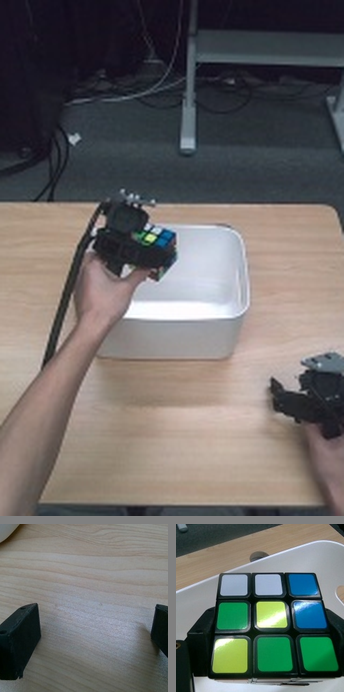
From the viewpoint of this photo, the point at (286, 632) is 7.7 centimetres away.
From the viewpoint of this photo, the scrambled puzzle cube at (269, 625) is 7.8 centimetres away.
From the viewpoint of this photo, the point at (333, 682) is 24.1 centimetres away.
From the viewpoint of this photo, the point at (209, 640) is 7.2 centimetres away.
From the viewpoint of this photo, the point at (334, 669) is 6.9 centimetres away.
